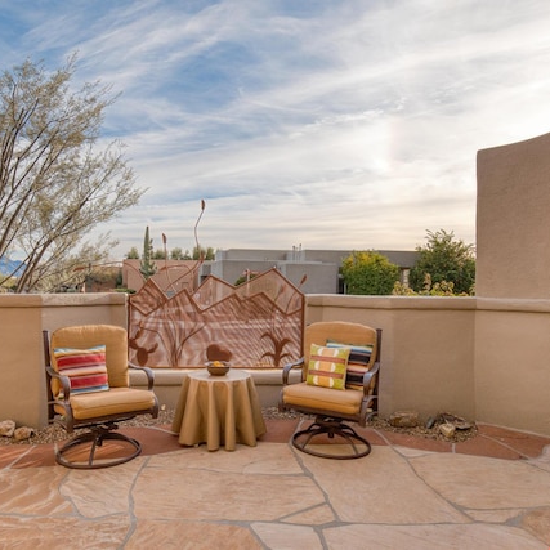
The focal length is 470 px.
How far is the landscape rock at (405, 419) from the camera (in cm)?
498.0
